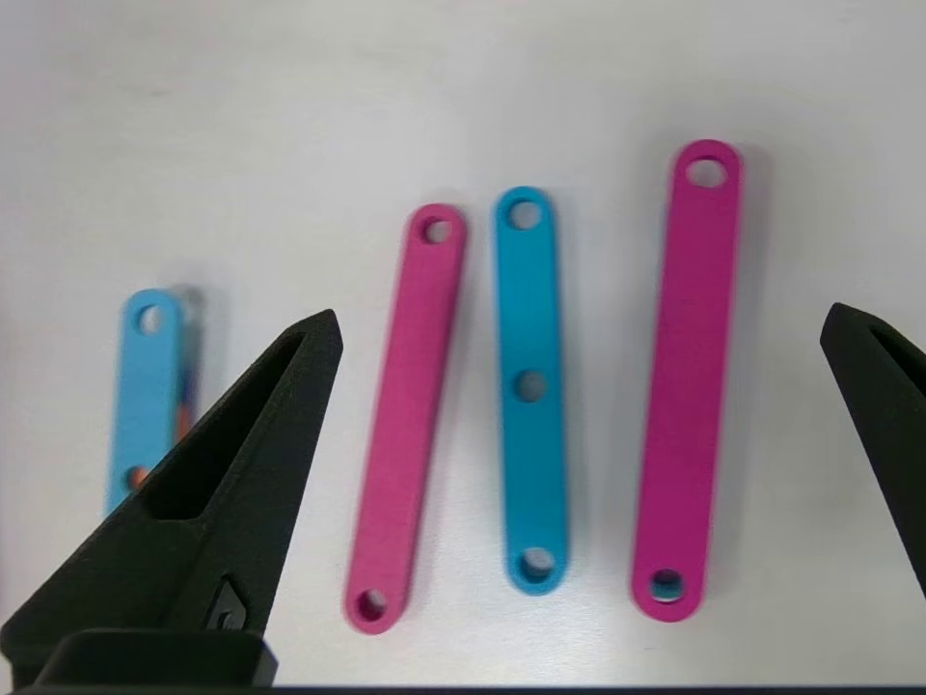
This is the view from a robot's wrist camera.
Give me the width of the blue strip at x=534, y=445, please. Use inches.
about 0.7 in
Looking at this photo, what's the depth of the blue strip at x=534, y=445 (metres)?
about 0.180 m
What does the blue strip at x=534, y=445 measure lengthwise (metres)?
about 0.117 m
